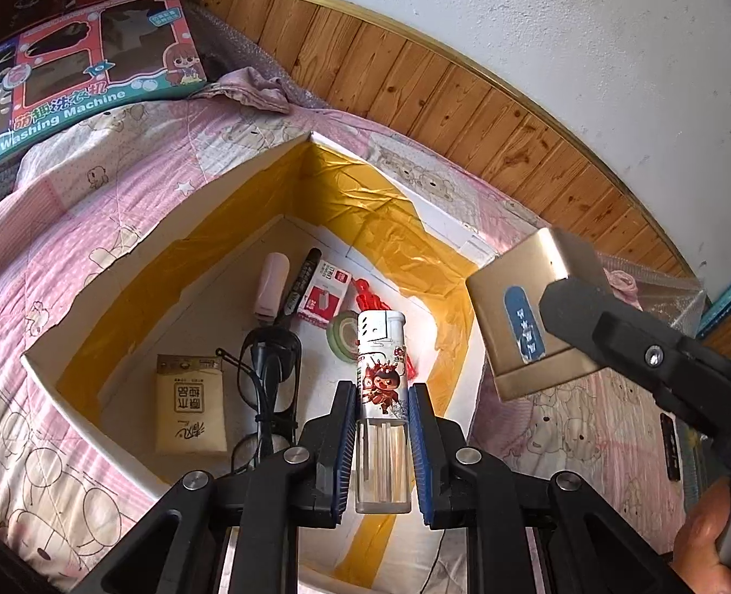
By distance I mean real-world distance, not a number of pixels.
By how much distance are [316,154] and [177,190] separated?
18.4 centimetres

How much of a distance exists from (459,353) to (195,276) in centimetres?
23.3

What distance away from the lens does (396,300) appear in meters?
0.38

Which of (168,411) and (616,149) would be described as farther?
(616,149)

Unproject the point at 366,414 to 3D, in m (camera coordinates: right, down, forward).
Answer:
(0.000, 0.043, 0.116)

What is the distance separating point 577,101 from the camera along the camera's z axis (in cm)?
48.8

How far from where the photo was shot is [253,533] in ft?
0.16

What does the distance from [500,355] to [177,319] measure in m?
0.26

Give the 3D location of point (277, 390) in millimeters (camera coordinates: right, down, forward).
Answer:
(-71, 74, 253)

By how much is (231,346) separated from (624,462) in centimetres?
61.6

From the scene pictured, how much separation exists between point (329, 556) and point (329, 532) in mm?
22

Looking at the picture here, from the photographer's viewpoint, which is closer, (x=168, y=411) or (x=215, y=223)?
(x=168, y=411)

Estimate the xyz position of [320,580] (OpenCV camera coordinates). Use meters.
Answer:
(-0.023, 0.128, 0.110)

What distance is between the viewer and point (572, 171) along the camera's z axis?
601 mm

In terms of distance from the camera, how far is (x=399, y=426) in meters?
0.12

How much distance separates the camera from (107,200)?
0.960 ft

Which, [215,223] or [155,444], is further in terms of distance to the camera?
[215,223]

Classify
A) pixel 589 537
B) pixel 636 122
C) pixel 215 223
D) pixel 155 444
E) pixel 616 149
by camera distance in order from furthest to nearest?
1. pixel 616 149
2. pixel 636 122
3. pixel 215 223
4. pixel 155 444
5. pixel 589 537

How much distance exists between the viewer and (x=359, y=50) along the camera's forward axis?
508 mm

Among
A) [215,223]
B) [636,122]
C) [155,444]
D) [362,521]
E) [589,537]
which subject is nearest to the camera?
[589,537]

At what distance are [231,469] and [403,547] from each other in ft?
0.46

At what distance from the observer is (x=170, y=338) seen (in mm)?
250

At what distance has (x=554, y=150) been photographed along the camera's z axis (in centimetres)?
58.1
